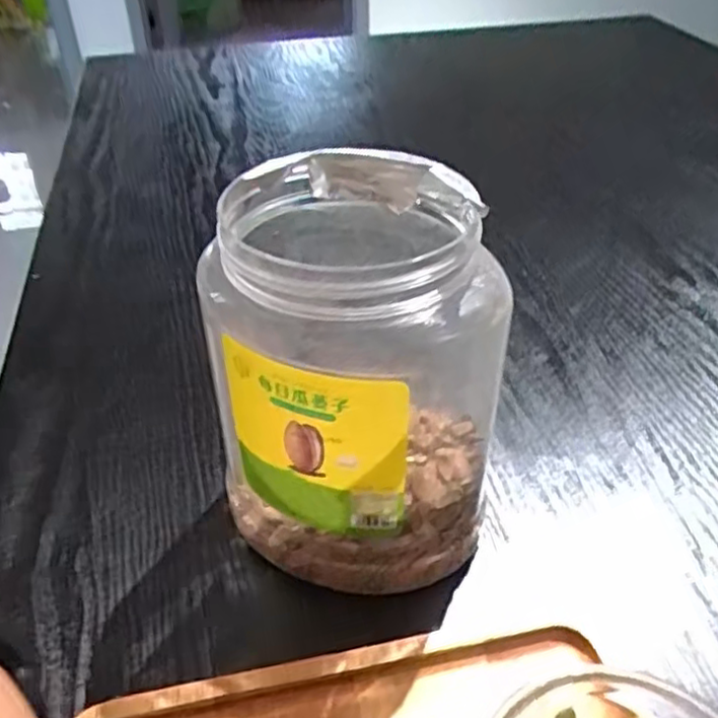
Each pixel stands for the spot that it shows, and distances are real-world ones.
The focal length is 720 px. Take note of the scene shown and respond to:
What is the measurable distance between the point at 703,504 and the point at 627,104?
0.801m

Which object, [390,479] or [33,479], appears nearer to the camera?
[390,479]

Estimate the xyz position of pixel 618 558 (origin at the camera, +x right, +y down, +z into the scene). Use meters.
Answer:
(0.113, 0.087, 0.312)

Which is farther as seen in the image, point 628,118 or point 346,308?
point 628,118

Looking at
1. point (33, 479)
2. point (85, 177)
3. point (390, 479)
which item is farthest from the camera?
point (85, 177)

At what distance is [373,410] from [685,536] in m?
0.174

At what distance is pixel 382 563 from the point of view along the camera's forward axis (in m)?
0.289

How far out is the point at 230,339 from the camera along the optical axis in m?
0.247

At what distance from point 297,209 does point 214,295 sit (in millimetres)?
56

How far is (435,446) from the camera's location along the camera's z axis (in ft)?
0.996

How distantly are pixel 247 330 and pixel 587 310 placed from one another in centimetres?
28.5

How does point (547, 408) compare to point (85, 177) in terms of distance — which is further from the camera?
point (85, 177)

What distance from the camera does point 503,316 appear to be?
9.66 inches

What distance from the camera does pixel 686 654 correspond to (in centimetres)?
27.5

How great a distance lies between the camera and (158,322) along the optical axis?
0.465 m

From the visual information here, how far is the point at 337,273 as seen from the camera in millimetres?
208

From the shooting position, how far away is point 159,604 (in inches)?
11.90

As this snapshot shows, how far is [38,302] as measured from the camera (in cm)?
48.8

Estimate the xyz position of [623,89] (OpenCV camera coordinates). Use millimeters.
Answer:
(361, -368, 981)

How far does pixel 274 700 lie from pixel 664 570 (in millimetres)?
171

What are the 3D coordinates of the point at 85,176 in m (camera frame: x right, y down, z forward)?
(-0.237, -0.158, 0.623)

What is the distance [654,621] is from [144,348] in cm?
32.8

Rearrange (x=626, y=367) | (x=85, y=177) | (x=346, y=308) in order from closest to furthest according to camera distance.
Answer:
(x=346, y=308), (x=626, y=367), (x=85, y=177)
